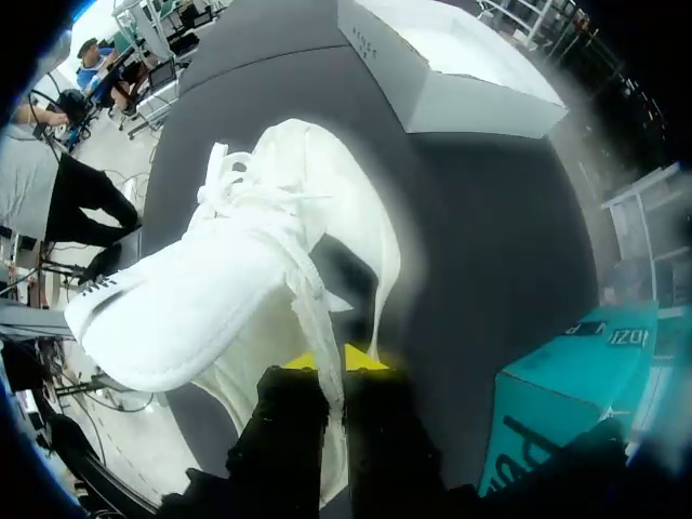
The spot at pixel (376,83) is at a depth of 25.4 centimetres.
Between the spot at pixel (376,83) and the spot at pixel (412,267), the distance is 26.6 centimetres.
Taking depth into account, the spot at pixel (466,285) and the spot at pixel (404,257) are 7.4 centimetres apart.
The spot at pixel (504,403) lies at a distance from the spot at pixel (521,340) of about 8.0 centimetres.
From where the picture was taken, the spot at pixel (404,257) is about 21.5 centimetres away.
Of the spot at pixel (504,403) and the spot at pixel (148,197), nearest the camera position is the spot at pixel (504,403).
